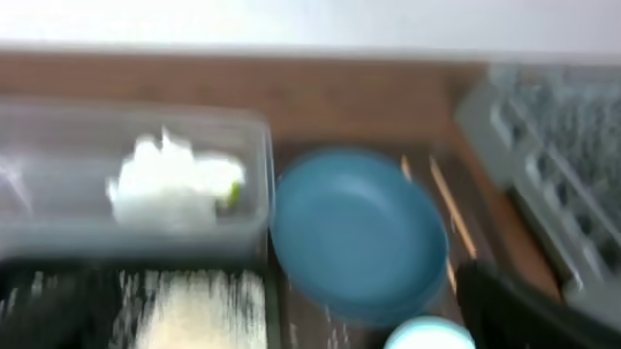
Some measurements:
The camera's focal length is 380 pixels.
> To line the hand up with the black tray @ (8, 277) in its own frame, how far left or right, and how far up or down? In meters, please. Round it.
0.26 to the left, then 0.19 down
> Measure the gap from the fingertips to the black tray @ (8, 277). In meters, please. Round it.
0.37
